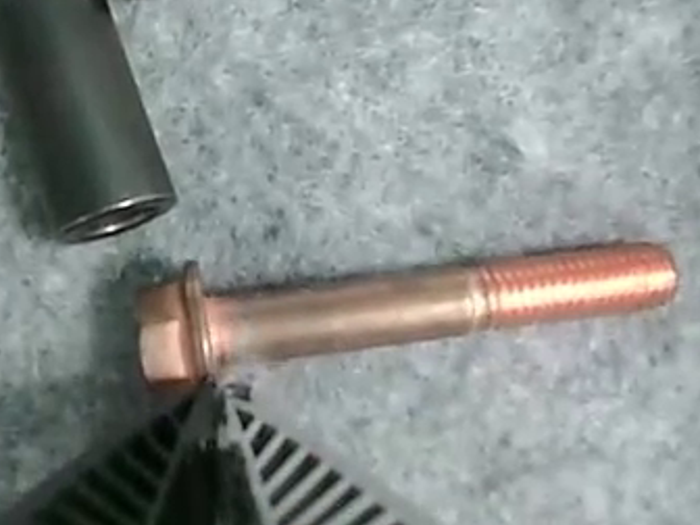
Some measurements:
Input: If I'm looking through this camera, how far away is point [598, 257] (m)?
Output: 0.130 meters
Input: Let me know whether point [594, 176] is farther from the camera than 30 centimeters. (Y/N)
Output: N
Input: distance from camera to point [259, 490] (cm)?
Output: 10.5 centimeters
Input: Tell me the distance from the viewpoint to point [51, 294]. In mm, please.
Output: 131 millimeters
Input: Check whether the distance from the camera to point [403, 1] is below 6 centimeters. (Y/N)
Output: N
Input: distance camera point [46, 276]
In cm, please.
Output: 13.1 centimeters
